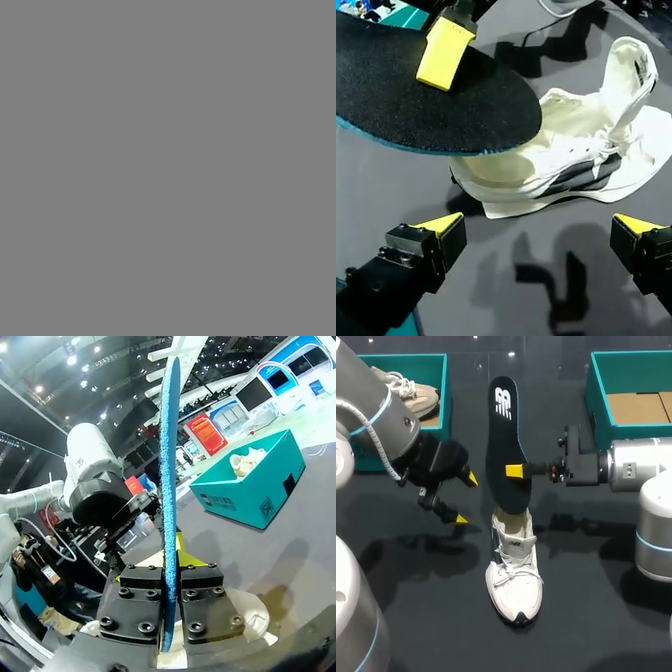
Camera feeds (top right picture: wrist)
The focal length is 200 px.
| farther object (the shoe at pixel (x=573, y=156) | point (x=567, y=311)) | point (x=567, y=311) |
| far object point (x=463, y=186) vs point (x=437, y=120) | point (x=463, y=186) |
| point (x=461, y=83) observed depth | 11.9 cm |
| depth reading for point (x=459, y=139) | 10.2 cm |
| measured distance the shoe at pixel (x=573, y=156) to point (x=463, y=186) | 11.0 cm |
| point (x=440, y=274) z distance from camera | 7.7 cm |
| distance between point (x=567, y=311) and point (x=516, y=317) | 6.1 cm |
